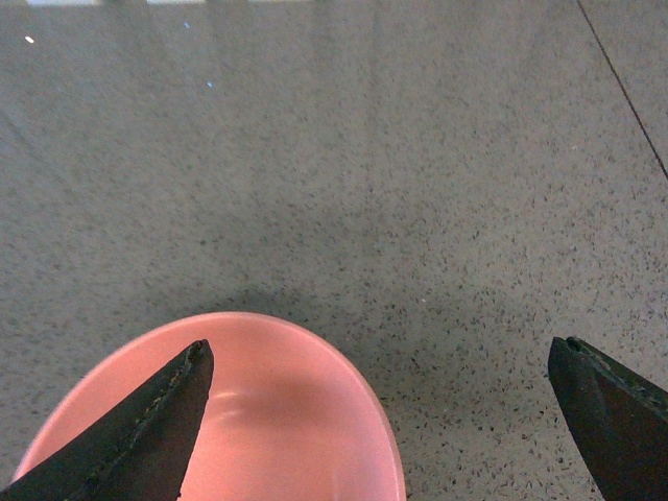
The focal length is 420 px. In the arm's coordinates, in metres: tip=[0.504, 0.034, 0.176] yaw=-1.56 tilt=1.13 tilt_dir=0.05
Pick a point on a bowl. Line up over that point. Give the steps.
Bowl: at (295, 428)
Going straight down, the gripper lands at: (366, 414)
Gap right in the picture ≈ -0.034 m
Gap up in the picture ≈ 0.006 m (measured in the arm's xy plane; from this camera angle, the point appears below the landing spot)
Picture right, in the arm's axes = (cos(yaw), sin(yaw)) = (cos(-1.56), sin(-1.56)) = (0.011, -1.000)
Picture up, in the arm's axes = (-sin(yaw), cos(yaw)) = (1.000, 0.011)
Move = gap right * picture right + gap up * picture up = -0.034 * (0.011, -1.000) + 0.006 * (1.000, 0.011) = (0.006, 0.034) m
Target = tip + move = (0.504, 0.034) + (0.006, 0.034) = (0.510, 0.068) m
Distance to move = sqrt(0.006^2 + 0.034^2) = 0.035 m
Lined up before the move (within 0.02 m)? 0.035 >= 0.02, so no
